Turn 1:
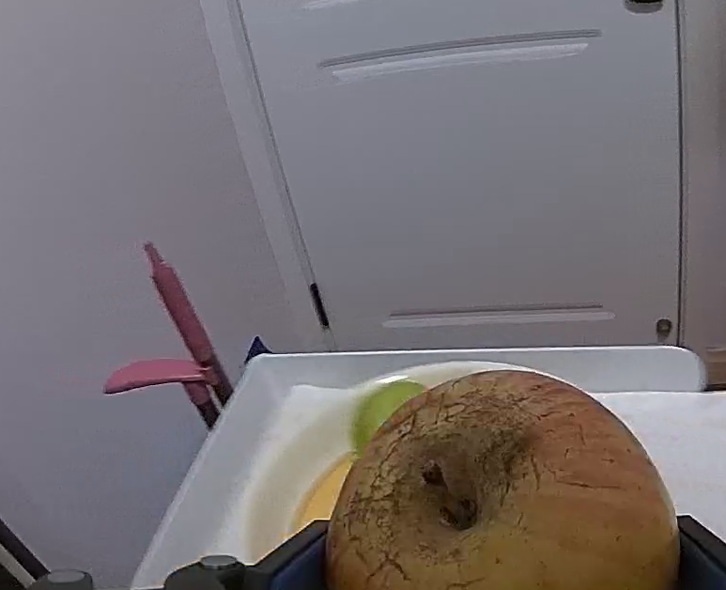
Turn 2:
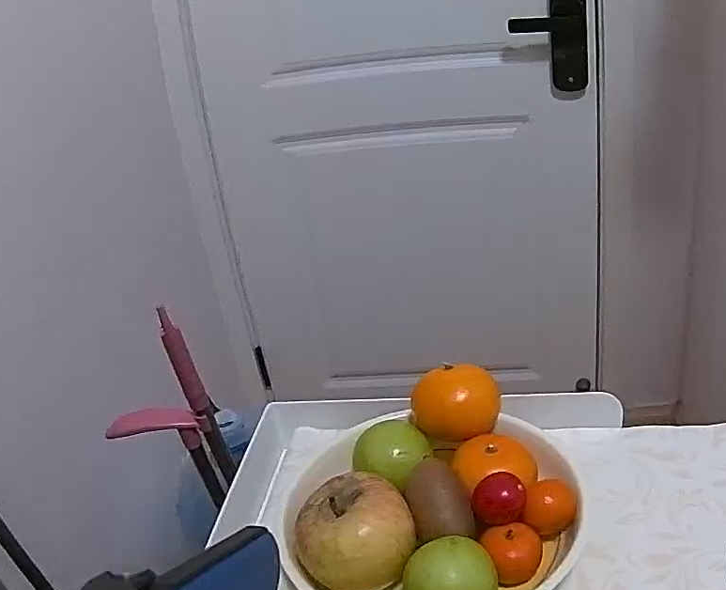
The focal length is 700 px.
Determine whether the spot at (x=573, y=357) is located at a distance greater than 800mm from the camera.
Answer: yes
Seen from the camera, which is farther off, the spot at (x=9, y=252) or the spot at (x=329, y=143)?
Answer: the spot at (x=329, y=143)
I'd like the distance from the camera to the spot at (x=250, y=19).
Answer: ~1245mm
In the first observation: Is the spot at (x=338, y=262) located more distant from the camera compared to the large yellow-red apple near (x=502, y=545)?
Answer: yes
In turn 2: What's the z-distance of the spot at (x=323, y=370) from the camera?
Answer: ~1592mm
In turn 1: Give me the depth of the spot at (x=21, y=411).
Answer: ~795mm
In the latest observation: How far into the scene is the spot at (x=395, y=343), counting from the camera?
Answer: ~1526mm
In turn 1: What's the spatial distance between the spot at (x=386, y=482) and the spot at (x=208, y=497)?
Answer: ~264mm
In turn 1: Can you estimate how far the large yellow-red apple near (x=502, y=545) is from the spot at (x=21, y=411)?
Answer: ~831mm
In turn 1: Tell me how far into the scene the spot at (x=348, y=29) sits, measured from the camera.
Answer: ~1176mm
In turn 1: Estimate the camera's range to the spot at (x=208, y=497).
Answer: ~364mm
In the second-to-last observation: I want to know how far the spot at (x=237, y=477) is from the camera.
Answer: ~389mm
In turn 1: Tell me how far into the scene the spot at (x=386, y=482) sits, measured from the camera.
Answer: ~126mm
